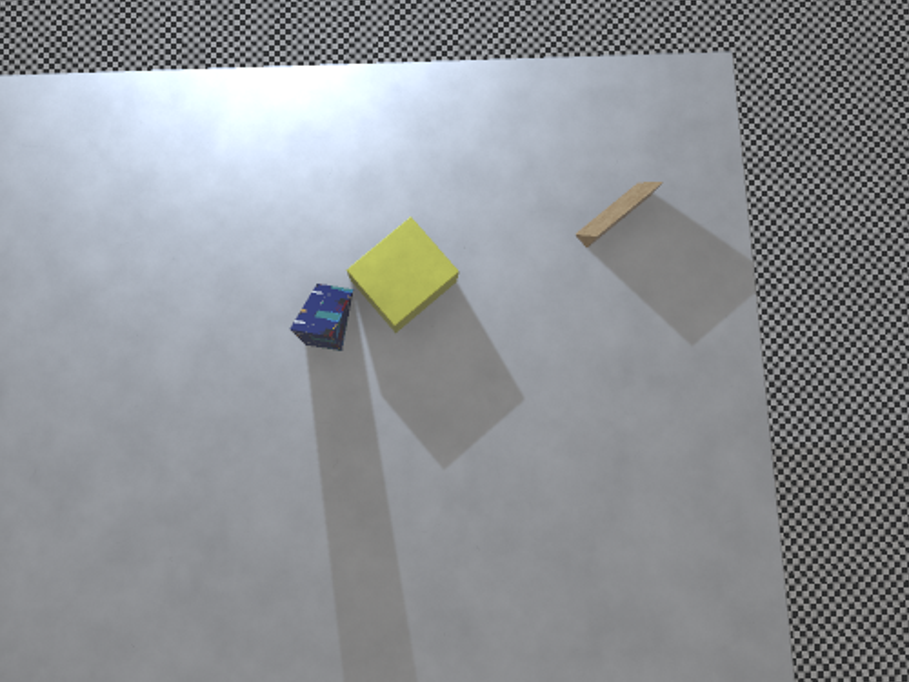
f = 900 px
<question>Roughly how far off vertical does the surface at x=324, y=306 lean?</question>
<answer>Approx. 28°.</answer>
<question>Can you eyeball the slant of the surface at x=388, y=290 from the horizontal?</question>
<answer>Approx. 0°.</answer>
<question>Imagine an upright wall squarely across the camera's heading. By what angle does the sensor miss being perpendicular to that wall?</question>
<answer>Approx. 7°.</answer>
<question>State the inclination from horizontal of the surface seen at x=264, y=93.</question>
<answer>Approx. 0°.</answer>
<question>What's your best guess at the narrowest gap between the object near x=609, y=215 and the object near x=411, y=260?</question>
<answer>Approx. 0.158m.</answer>
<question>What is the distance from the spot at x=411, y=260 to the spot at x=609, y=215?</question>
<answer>Approx. 0.250m.</answer>
